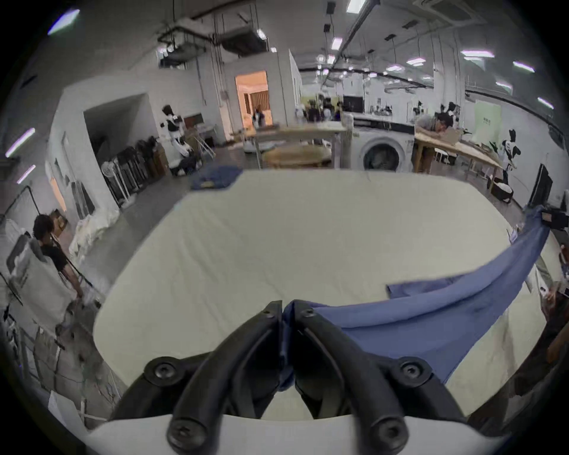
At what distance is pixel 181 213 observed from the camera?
0.687m

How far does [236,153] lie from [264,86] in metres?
3.383

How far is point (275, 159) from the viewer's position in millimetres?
1597

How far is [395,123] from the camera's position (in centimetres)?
100.0

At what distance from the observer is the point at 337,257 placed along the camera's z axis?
0.436m

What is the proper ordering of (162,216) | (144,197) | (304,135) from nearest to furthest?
(304,135), (162,216), (144,197)

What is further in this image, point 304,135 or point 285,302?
point 304,135

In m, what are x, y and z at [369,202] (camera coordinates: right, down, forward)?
(0.346, -0.105, 0.632)

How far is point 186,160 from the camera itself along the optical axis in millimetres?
2831

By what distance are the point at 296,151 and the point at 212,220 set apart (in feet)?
4.767

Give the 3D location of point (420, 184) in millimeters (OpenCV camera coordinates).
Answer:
(776, -250, 740)

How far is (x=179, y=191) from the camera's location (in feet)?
8.006

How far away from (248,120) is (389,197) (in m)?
6.435

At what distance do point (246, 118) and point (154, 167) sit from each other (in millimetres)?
3795

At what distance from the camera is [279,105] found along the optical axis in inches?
190.75

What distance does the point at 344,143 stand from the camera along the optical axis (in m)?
1.312

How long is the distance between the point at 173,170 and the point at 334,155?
316.7 centimetres

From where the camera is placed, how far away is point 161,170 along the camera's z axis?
3457 mm

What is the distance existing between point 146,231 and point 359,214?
2.320 m

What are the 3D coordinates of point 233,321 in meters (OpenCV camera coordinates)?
(-0.112, 0.206, 0.323)

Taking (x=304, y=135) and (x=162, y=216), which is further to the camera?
(x=162, y=216)

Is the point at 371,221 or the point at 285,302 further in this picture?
the point at 371,221

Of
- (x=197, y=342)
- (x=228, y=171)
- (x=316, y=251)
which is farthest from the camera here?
(x=228, y=171)
